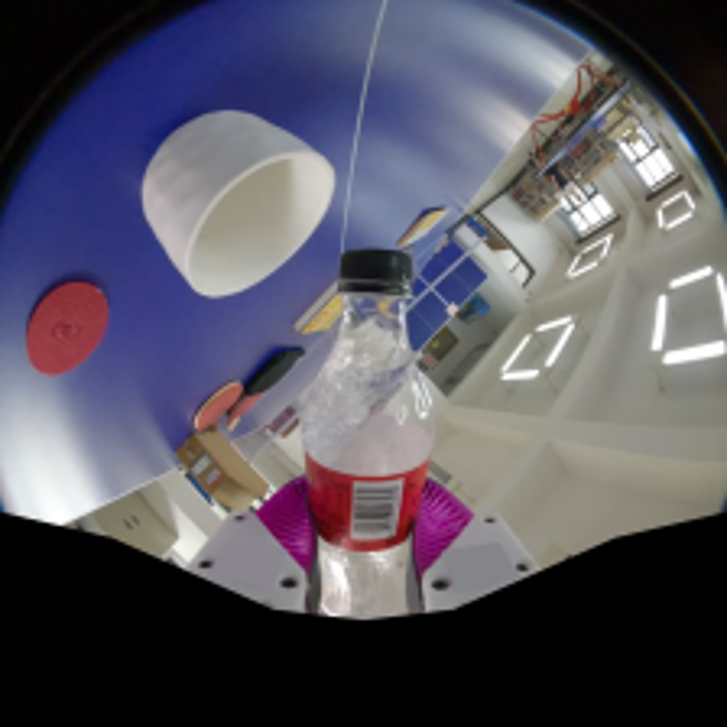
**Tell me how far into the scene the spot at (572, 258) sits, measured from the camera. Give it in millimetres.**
7347 mm

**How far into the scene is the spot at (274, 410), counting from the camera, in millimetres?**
1687 mm

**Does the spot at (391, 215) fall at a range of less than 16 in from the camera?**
No

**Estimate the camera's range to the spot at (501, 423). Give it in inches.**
152.3 in

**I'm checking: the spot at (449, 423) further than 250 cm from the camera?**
Yes

